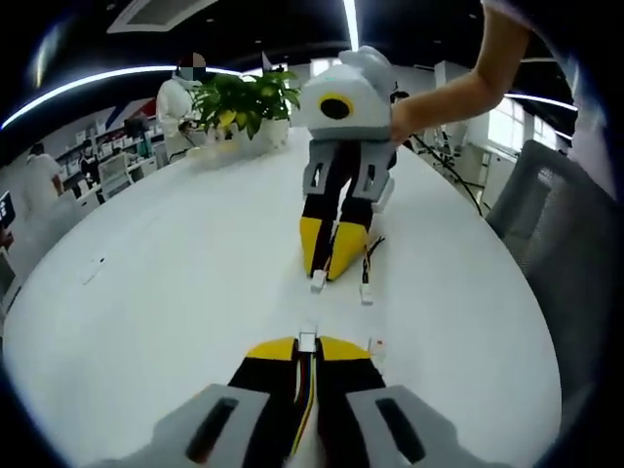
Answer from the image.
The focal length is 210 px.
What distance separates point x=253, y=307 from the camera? 149 mm
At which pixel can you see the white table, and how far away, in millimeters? x=175, y=292, 159 mm
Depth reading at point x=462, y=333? 110 mm
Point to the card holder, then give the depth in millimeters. I can't see the card holder here.
